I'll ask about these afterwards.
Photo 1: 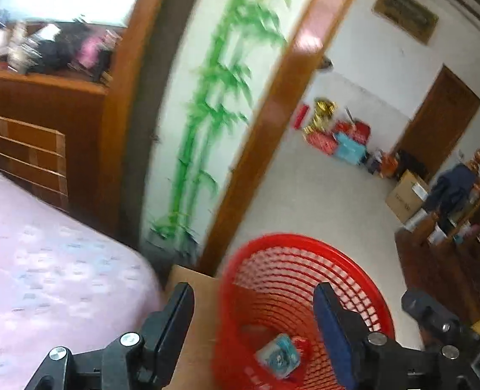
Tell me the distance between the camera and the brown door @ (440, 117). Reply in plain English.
The photo places the brown door @ (440, 117) at a depth of 309.8 centimeters.

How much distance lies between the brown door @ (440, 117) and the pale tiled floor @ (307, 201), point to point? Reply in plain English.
The brown door @ (440, 117) and the pale tiled floor @ (307, 201) are 305.8 centimeters apart.

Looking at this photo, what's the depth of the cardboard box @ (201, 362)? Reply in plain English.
In camera coordinates, the cardboard box @ (201, 362) has a depth of 31.4 centimeters.

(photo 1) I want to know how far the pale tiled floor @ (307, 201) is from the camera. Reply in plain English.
Seen from the camera, the pale tiled floor @ (307, 201) lies at a depth of 215.8 centimeters.

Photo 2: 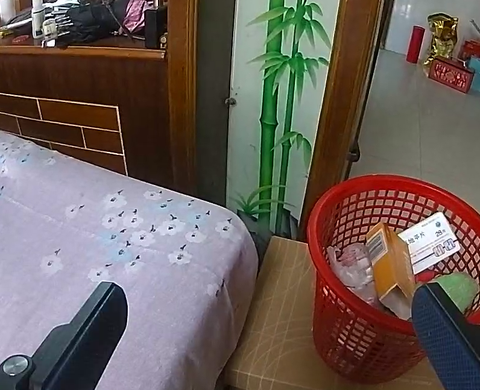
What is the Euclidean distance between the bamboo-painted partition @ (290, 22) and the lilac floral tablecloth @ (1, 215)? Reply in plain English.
Straight-line distance, the bamboo-painted partition @ (290, 22) to the lilac floral tablecloth @ (1, 215): 53.6 centimeters.

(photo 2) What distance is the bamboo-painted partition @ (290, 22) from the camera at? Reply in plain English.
Along the camera's viewing axis, the bamboo-painted partition @ (290, 22) is 58.7 centimeters out.

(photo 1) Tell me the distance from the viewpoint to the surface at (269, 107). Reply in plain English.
The camera is separated from the surface at (269, 107) by 35.0 centimeters.

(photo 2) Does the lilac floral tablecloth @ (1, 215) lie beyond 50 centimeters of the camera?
no

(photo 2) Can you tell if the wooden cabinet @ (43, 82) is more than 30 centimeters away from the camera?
yes

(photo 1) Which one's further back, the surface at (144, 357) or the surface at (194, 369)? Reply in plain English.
Comparing how far the surface at (144, 357) and the surface at (194, 369) are from the camera, the farther is the surface at (194, 369).

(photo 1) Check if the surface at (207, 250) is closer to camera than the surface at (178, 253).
yes

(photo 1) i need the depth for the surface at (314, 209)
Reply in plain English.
Seen from the camera, the surface at (314, 209) lies at a depth of 210.2 centimeters.

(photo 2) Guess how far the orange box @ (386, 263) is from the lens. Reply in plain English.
The estimated depth of the orange box @ (386, 263) from the camera is 32.2 centimeters.

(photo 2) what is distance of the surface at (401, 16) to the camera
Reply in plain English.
Seen from the camera, the surface at (401, 16) lies at a depth of 333.8 centimeters.

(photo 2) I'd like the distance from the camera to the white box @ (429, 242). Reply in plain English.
The estimated depth of the white box @ (429, 242) from the camera is 38.0 centimeters.

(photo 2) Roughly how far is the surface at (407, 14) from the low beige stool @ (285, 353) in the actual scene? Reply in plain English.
The Euclidean distance from the surface at (407, 14) to the low beige stool @ (285, 353) measures 393.1 centimeters.

